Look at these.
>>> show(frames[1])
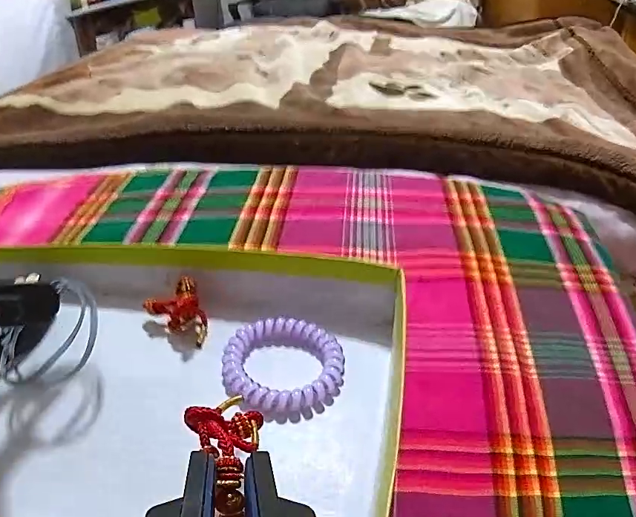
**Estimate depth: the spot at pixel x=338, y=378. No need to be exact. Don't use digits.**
One hundred eighty-seven millimetres.

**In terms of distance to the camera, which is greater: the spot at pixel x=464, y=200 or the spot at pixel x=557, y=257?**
The spot at pixel x=464, y=200.

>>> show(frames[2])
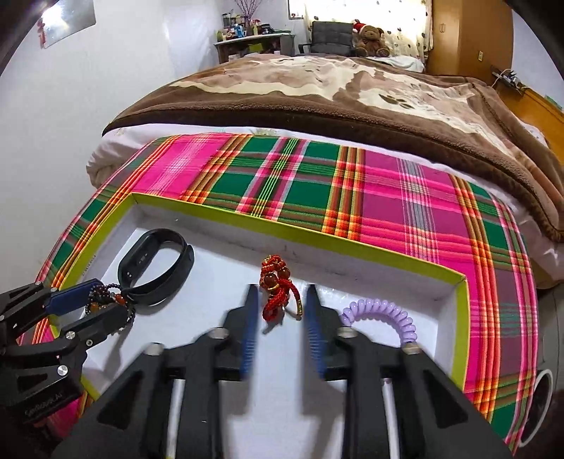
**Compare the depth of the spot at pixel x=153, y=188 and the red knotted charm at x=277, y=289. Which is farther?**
The spot at pixel x=153, y=188.

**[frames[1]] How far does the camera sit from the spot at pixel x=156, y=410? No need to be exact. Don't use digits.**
One hundred seventy-seven millimetres.

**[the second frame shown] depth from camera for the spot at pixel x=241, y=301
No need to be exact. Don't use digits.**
One hundred thirty-three millimetres.

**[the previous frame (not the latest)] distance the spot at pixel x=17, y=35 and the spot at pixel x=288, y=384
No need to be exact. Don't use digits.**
Two thousand two hundred fifty millimetres.

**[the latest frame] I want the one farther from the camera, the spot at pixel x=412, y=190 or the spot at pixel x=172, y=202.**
The spot at pixel x=412, y=190.

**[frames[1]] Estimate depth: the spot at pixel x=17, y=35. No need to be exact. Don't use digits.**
One thousand six hundred fifteen millimetres.

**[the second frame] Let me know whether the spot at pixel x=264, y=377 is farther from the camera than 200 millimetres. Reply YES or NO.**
NO.

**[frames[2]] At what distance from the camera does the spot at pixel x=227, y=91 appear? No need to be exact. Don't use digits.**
Five hundred fifty-nine millimetres.

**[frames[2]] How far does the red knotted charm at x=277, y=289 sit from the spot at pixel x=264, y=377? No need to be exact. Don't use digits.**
Fifty-three millimetres.

